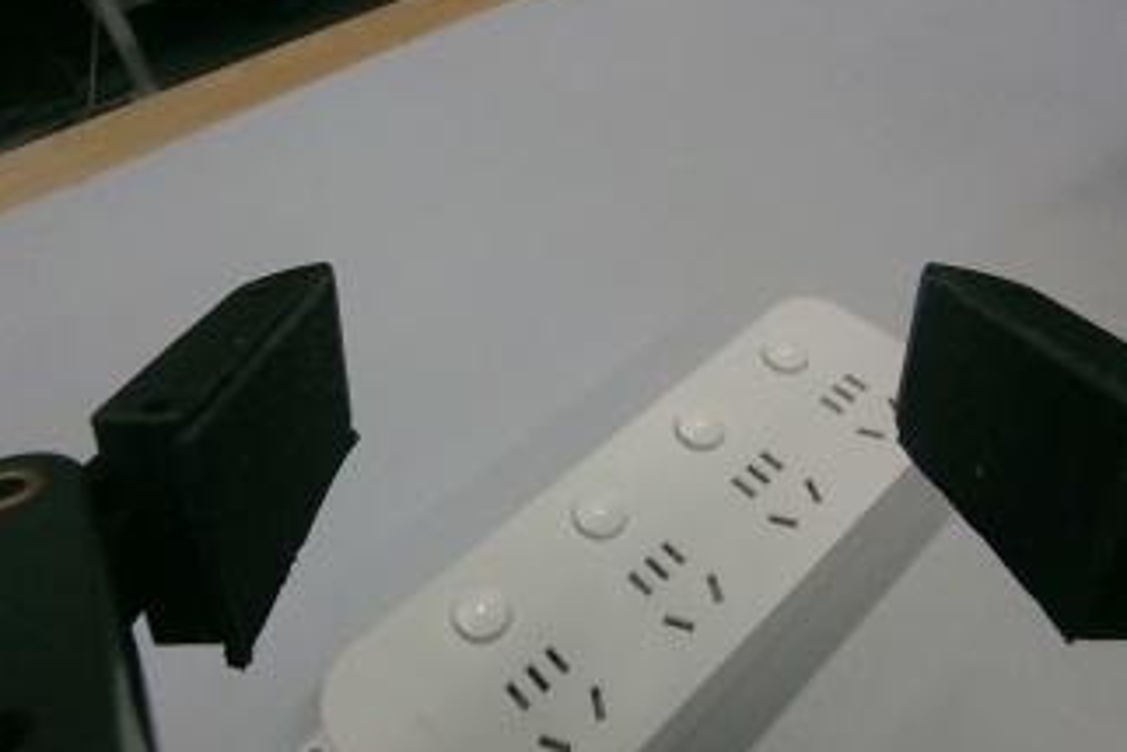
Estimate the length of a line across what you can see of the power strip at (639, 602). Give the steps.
Real size ~ 7.2 cm
Endpoints: (550, 491), (718, 701)
Apparent size = sqrt((718 - 550)**2 + (701 - 491)**2) = 269 px
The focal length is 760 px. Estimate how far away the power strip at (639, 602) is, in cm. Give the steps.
Distance from the camera = focal length * real size / apparent size = 760 * 7.2 / 269 = 20.3 cm
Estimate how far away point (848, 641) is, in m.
0.22
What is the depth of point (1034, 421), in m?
0.08
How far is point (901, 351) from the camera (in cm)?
24.9
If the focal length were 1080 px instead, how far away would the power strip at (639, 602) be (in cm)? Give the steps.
Distance from the camera = focal length * real size / apparent size = 1080 * 7.2 / 269 = 28.9 cm
